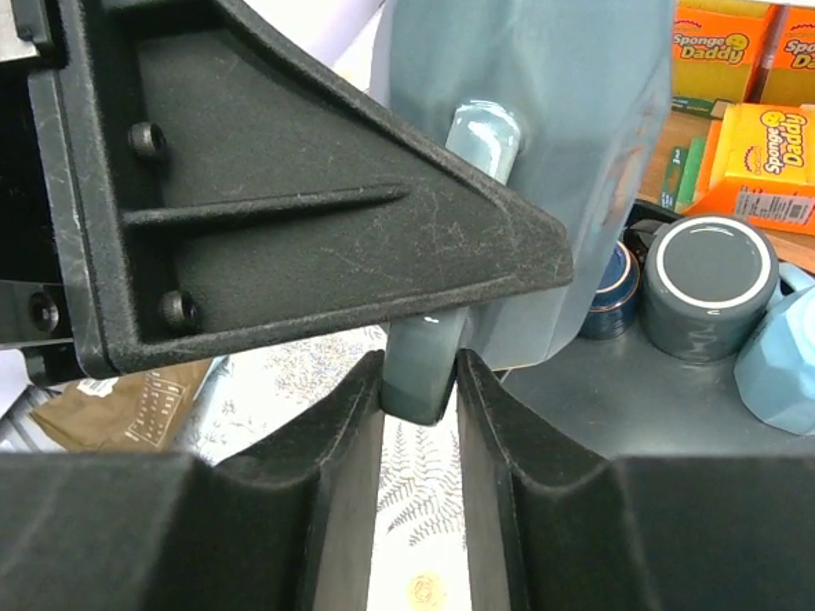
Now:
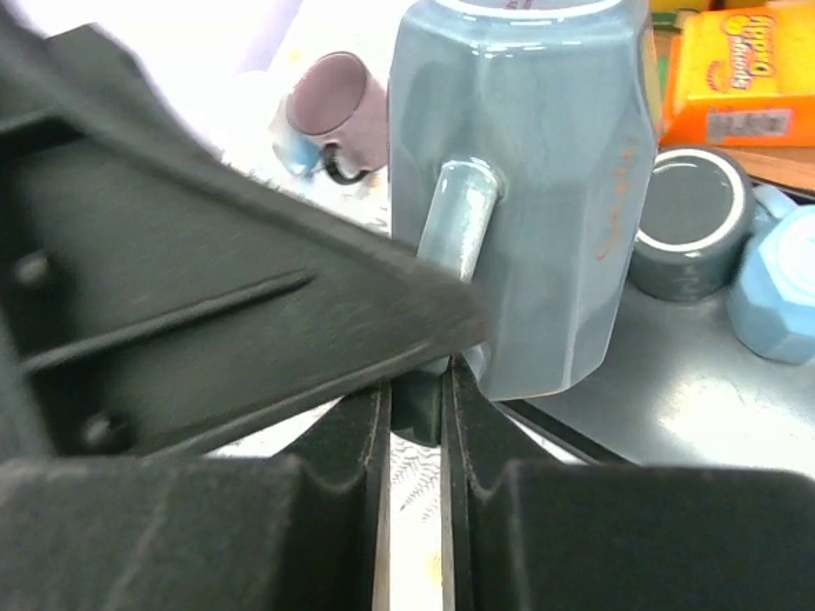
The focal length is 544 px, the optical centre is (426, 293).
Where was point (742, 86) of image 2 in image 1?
[774, 171]
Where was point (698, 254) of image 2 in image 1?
[719, 313]
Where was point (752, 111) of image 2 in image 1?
[780, 195]
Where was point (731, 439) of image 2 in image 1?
hidden
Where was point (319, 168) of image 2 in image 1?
hidden
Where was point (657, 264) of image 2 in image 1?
[677, 315]
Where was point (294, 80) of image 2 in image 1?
hidden
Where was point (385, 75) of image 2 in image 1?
hidden
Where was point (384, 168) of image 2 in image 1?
hidden
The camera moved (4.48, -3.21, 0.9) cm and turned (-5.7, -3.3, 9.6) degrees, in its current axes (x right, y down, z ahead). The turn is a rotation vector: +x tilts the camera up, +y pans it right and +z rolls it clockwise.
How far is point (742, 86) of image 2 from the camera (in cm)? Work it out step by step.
In image 1: (774, 171)
Lens distortion: small
Without the rotation = (774, 171) rotated by (5.7, 3.3, -9.6) degrees = (801, 43)
Parallax in x = 801 - 742 = 59 px
Pixels from centre = 801 - 426 = 375 px
Depth = (focal length × move right - pixels from centre × move ahead) / parallax = (544 × 4.48 - 375 × 0.9) / 59 = (2437.12 - 337.5) / 59 = 2099.62 / 59 = 35.6 cm
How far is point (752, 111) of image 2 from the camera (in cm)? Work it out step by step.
In image 1: (780, 195)
Lens distortion: small
Without the rotation = (780, 195) rotated by (5.7, 3.3, -9.6) degrees = (810, 68)
Parallax in x = 810 - 752 = 58 px
Pixels from centre = 810 - 426 = 384 px
Depth = (focal length × move right - pixels from centre × move ahead) / parallax = (544 × 4.48 - 384 × 0.9) / 58 = (2437.12 - 345.6) / 58 = 2091.52 / 58 = 36.1 cm
